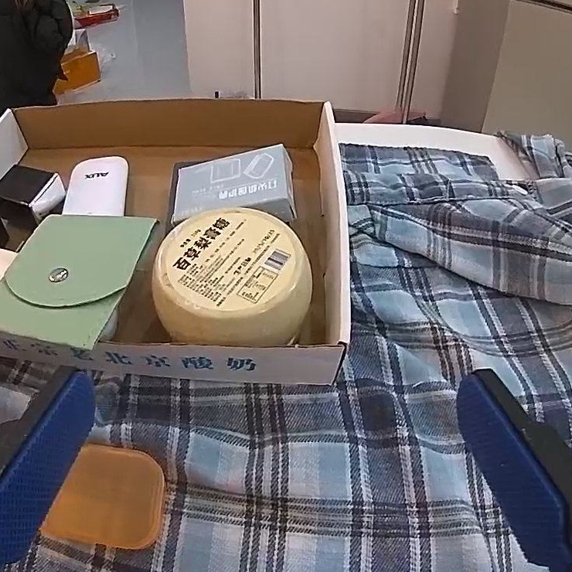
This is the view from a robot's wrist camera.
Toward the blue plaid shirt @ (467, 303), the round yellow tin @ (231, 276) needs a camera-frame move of 128 mm right, 21 mm down and 52 mm forward.
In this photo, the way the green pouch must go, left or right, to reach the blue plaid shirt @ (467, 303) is right.
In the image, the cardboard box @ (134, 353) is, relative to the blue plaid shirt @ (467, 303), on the left.
